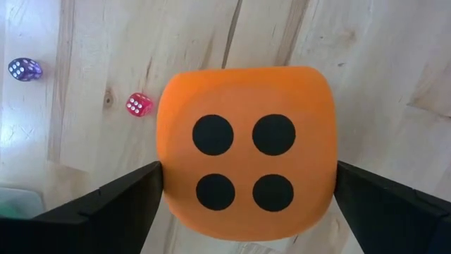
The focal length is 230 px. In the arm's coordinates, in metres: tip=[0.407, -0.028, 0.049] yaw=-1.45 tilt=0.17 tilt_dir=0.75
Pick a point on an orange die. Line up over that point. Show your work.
Orange die: pixel (246, 138)
Spot straight below the gripper: (248, 168)
Error right in the image ≈ -0.001 m
Error up in the image ≈ 0.017 m
Image right, in the arm's axes = (cos(yaw), sin(yaw)) = (cos(-1.45), sin(-1.45)) = (0.121, -0.993)
Image up, in the arm's axes = (-sin(yaw), cos(yaw)) = (0.993, 0.121)
Move = error right · image right + error up · image up = -0.001 · (0.121, -0.993) + 0.017 · (0.993, 0.121) = (0.017, 0.003) m
New position = tip + move = (0.407, -0.028) + (0.017, 0.003) = (0.424, -0.025) m
Distance to move = √(0.017² + 0.003²) = 0.017 m
Lined up to begin with (within 0.02 m)? 0.017 < 0.02, so yes
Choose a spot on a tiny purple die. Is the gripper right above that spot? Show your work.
Tiny purple die: pixel (24, 68)
Spot straight below the gripper: (248, 168)
Error right in the image ≈ -0.168 m
Error up in the image ≈ 0.051 m
Image right, in the arm's axes = (cos(yaw), sin(yaw)) = (cos(-1.45), sin(-1.45)) = (0.121, -0.993)
Image up, in the arm's axes = (-sin(yaw), cos(yaw)) = (0.993, 0.121)
Move = error right · image right + error up · image up = -0.168 · (0.121, -0.993) + 0.051 · (0.993, 0.121) = (0.030, 0.173) m
New position = tip + move = (0.407, -0.028) + (0.030, 0.173) = (0.437, 0.145) m
Distance to move = √(0.030² + 0.173²) = 0.176 m
Lined up (within 0.02 m)? 0.176 ≥ 0.02, so no
